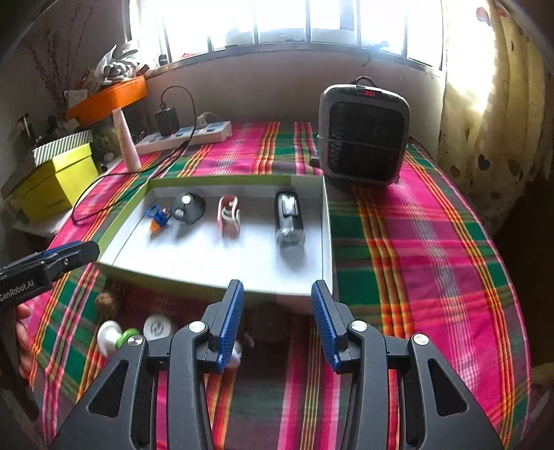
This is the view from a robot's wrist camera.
The horizontal direction the brown walnut at (106,300) must move in the image to reach the pink clip at (229,214) is right.
If the robot picked up the black cylinder at (289,220), it would carry it to the brown walnut at (106,300) by moving it to the left in the frame.
In distance from the camera, the brown walnut at (106,300) compared with the pink clip at (229,214) is closer.
In image terms, the vertical direction the black cylinder at (289,220) must move to reach the grey space heater at (364,135) is up.
Toward the grey space heater at (364,135), the pink clip at (229,214) must move in the image in this vertical direction: up.
Sliding the grey space heater at (364,135) over to the brown walnut at (106,300) would move it in the image in this vertical direction: down.
Relative to the grey space heater at (364,135), the brown walnut at (106,300) is on the left in the image.
With the grey space heater at (364,135) as reference, camera depth of the brown walnut at (106,300): closer.
